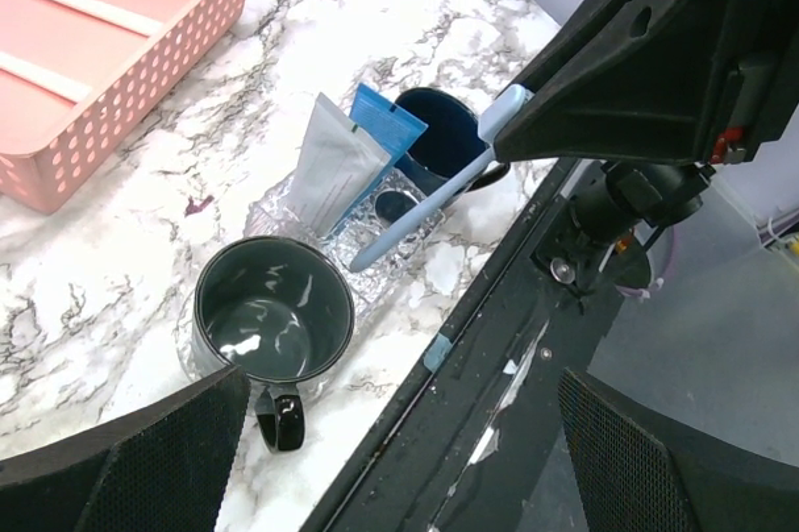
1. Guess how far the pink basket near (88,62) is from the lens. Measure in millimeters.
388
2. Which way is the pink basket near (88,62) from the fingertips, left or right, and how far in millimeters? Use signs: + is left.
249
